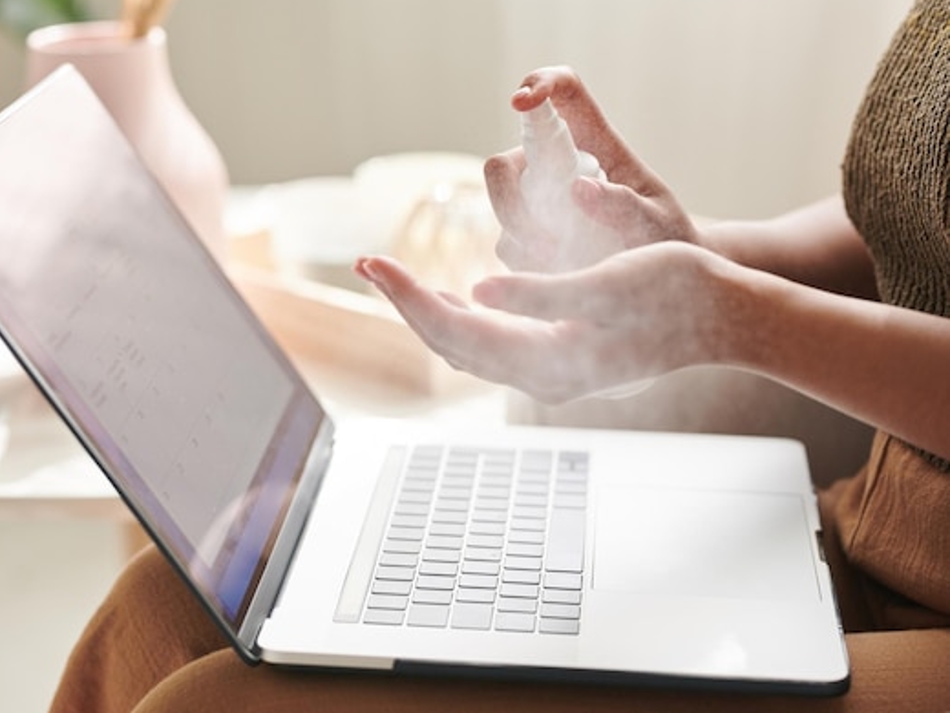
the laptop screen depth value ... 103.4 centimetres
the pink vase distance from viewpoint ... 140.4 centimetres
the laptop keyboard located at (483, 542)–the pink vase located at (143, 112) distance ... 46.0 centimetres
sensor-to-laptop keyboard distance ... 104.1 centimetres
